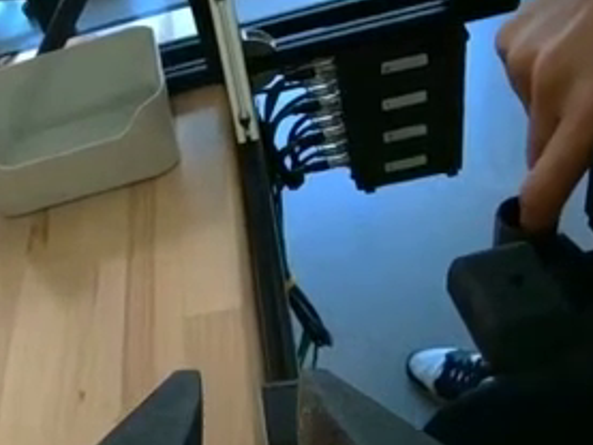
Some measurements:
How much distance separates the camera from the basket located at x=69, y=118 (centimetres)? 69.1 cm
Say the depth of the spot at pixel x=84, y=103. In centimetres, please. 68.8 cm
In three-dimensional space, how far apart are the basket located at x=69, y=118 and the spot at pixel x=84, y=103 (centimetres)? 2.2 cm
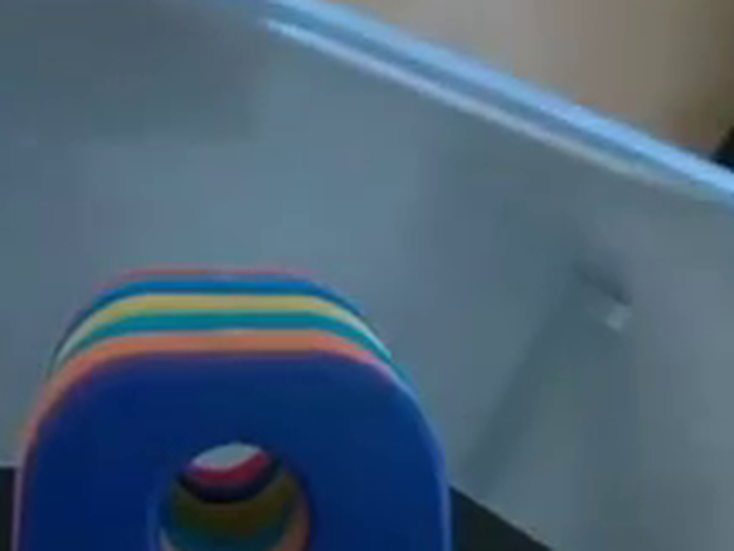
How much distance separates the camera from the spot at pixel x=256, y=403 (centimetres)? 7.3 cm
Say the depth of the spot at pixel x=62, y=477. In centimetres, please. 7.0 cm
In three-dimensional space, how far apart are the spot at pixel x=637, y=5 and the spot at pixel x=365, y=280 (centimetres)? 6.1 cm
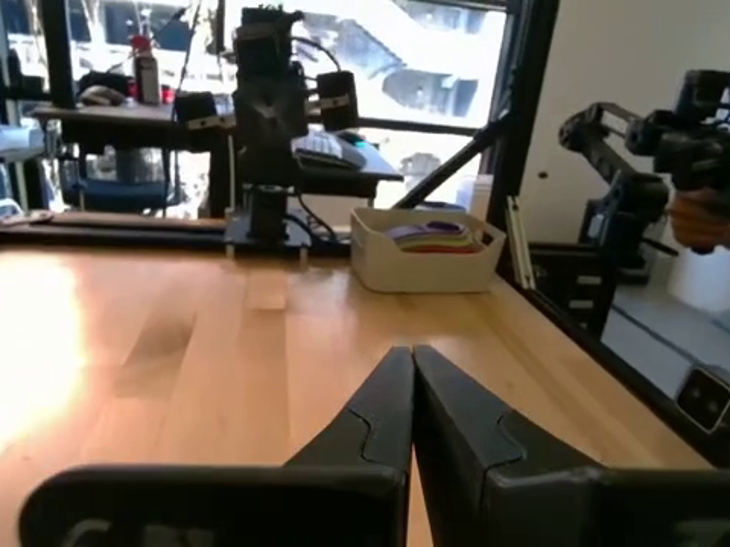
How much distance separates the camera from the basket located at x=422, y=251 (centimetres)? 66.1 cm
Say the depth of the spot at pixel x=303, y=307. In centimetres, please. 57.7 cm
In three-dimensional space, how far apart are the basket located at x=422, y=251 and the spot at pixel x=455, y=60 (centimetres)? 309.1 cm
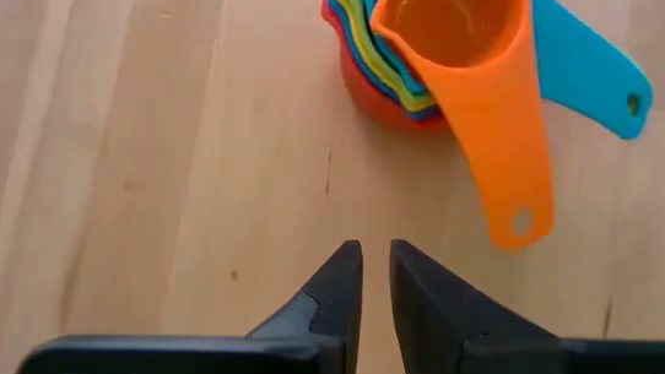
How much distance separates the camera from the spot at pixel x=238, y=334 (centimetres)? 20.4 cm
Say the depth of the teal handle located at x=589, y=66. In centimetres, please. 16.0 cm
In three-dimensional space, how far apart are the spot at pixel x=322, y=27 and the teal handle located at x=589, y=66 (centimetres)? 13.3 cm
